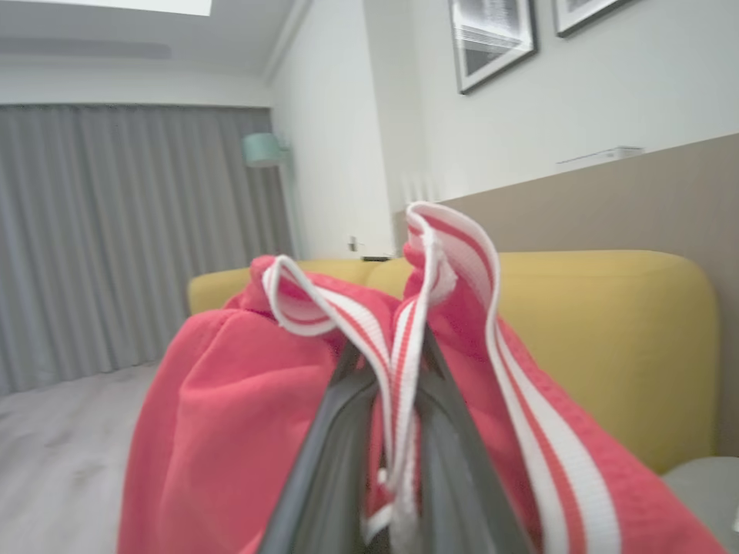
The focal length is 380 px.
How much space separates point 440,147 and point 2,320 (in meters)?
3.273

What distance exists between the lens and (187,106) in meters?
3.222

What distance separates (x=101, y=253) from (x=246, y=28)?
2.010m

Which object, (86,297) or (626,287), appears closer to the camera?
(626,287)

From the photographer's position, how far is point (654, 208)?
32.91 inches

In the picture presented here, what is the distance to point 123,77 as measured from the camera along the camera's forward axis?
3.005 m

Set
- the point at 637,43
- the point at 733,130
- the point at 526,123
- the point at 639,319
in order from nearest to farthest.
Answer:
the point at 639,319 < the point at 733,130 < the point at 637,43 < the point at 526,123

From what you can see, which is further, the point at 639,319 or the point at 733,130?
the point at 733,130

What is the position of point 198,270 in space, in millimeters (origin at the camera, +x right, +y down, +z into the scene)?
(-1460, -54, 3306)

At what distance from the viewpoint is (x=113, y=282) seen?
3039 mm

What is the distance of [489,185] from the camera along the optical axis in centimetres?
163.3

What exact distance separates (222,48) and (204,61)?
25.2 cm

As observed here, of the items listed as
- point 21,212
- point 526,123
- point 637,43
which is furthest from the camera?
point 21,212

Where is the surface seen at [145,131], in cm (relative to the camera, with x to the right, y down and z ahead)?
(-180.4, -118.0, 313.8)

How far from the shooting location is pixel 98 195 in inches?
117.98

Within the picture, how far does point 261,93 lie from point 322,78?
4.418 feet

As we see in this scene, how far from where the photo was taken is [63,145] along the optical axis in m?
2.899

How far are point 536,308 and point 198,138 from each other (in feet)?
10.950

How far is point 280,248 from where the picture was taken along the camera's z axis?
354.7 cm

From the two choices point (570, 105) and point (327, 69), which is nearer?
point (570, 105)

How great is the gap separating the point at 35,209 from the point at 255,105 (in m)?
1.888

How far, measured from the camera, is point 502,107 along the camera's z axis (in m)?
1.517

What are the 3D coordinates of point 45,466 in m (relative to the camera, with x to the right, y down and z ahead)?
(-1.389, 0.814, 1.582)
